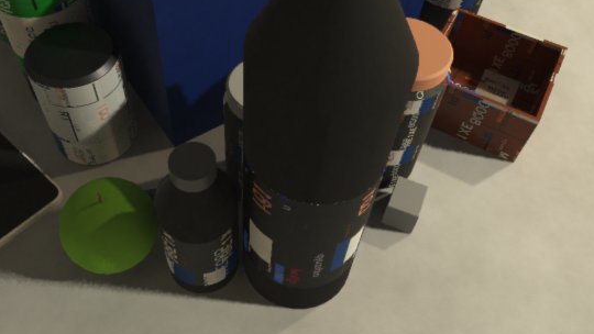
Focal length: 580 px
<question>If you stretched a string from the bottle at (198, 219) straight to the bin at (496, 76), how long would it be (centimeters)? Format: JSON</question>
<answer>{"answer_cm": 38.5}</answer>
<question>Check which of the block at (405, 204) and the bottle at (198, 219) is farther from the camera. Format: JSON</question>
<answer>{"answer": "block"}</answer>
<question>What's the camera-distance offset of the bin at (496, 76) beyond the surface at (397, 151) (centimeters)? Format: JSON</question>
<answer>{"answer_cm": 14.1}</answer>
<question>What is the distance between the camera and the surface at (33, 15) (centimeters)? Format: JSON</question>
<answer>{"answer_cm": 45.4}</answer>
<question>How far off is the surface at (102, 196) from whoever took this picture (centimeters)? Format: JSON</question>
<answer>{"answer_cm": 42.0}</answer>
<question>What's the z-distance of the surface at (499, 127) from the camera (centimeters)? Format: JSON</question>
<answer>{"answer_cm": 53.1}</answer>
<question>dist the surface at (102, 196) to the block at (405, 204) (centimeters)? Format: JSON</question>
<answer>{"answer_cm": 24.0}</answer>
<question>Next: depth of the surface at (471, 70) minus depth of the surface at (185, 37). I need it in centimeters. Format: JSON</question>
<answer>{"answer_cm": 17.6}</answer>
